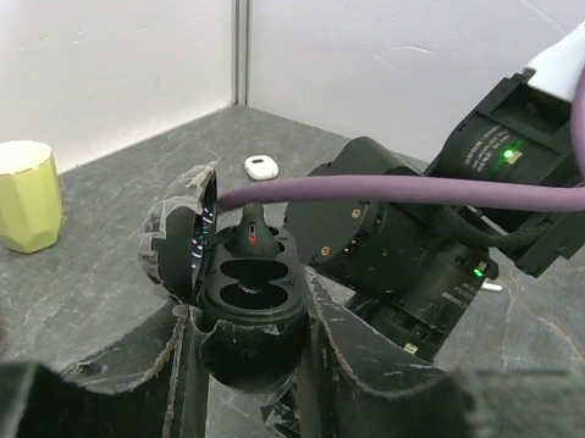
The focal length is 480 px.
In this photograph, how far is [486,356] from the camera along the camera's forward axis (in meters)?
0.464

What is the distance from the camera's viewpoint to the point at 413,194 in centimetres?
13.6

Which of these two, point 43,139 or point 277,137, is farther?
point 277,137

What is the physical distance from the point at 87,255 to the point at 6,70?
292mm

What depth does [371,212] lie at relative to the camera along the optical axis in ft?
0.698

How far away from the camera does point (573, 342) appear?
490mm

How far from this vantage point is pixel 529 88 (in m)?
0.257

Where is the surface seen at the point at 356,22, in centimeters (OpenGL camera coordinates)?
(10.8, 33.8, -82.9)

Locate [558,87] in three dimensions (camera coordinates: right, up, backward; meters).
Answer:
(0.132, 0.066, -0.246)

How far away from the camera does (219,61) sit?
3.122ft

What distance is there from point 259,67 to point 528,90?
788 mm

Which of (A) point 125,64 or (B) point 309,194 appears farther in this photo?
(A) point 125,64

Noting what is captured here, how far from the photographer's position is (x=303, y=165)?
0.777m

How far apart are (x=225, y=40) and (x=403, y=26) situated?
1.167ft

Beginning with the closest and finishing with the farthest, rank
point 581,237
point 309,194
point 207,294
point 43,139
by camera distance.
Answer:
point 207,294
point 309,194
point 581,237
point 43,139

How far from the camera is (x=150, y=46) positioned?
79.8 centimetres

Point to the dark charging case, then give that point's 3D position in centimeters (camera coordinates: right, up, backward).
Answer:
(253,289), at (-1.0, -1.8, -12.2)

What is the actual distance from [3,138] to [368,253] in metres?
0.622
